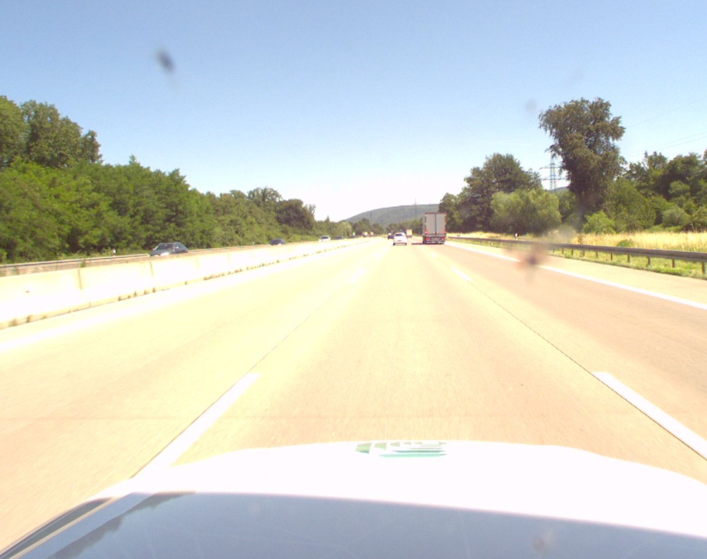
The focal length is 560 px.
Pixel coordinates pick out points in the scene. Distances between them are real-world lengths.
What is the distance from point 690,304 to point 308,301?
25.8 ft

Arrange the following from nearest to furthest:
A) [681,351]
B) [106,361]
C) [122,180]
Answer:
[681,351]
[106,361]
[122,180]

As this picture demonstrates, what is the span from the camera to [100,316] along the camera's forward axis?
1124 centimetres

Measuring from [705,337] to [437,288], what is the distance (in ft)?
25.8

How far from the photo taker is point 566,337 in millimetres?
7814

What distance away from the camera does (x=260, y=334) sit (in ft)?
28.8

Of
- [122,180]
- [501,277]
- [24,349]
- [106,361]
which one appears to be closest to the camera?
[106,361]

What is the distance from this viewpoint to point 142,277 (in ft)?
51.3

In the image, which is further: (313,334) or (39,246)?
(39,246)

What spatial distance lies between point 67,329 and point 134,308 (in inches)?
108

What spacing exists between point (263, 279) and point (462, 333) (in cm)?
1195

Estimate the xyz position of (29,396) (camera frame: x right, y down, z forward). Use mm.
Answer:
(-3090, 1087, 5833)

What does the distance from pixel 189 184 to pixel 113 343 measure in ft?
232

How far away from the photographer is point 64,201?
54.0 m

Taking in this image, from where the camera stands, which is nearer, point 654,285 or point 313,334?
point 313,334

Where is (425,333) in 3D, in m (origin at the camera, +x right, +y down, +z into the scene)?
(1.10, 0.77, 8.45)

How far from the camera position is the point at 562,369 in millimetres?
5937

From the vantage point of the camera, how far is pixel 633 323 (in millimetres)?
8808

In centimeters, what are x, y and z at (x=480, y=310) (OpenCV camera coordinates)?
(245, 55, 1069)

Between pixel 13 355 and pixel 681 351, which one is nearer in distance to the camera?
pixel 681 351

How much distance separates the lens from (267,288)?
16.0 m

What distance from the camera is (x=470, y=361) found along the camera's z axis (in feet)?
21.8

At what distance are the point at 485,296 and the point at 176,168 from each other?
221ft
